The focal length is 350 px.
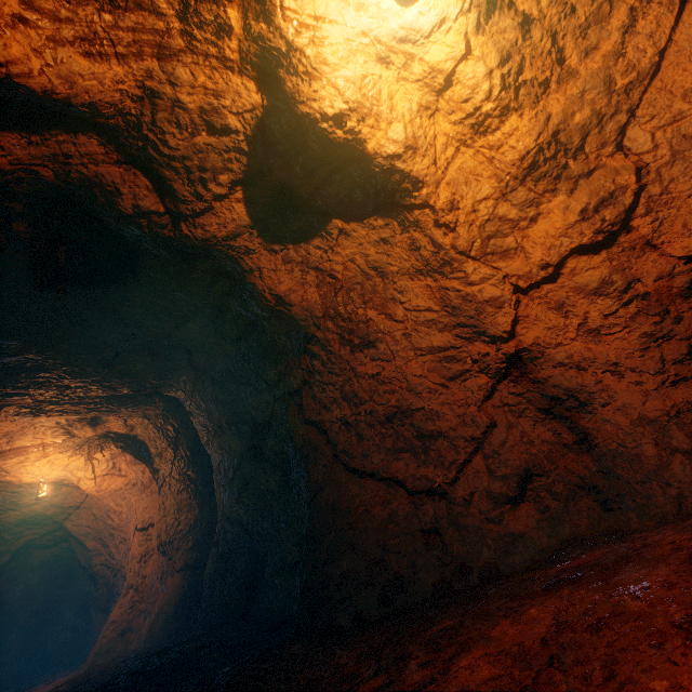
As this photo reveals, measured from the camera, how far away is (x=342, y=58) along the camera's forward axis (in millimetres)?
3059

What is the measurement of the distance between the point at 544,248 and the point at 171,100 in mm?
3871

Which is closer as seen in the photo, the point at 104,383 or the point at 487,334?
the point at 487,334

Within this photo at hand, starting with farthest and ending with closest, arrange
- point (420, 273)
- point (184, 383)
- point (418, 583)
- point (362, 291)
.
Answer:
point (184, 383)
point (362, 291)
point (420, 273)
point (418, 583)

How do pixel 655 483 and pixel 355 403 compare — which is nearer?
pixel 655 483

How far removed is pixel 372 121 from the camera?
3381mm

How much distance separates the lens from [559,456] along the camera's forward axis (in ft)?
11.5

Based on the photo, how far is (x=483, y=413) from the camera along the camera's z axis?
3.98 metres

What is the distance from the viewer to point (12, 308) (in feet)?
15.4

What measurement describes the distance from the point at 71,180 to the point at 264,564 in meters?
5.80

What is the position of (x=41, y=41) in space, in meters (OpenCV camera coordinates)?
(-2.10, -2.10, 2.39)

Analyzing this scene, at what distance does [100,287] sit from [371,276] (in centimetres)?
409

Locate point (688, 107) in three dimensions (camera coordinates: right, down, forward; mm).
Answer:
(2954, -2058, 2986)

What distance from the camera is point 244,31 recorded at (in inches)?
114

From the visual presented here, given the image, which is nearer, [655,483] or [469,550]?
[655,483]

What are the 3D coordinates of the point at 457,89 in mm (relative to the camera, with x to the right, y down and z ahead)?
(1041, -2389, 3219)

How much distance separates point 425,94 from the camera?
135 inches

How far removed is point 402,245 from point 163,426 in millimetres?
6958

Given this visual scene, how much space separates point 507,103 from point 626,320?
2.26 metres

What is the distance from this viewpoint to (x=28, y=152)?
10.3 feet

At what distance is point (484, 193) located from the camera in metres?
3.75

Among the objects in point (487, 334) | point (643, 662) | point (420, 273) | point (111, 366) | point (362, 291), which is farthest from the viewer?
point (111, 366)

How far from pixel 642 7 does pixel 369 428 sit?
4.91 metres
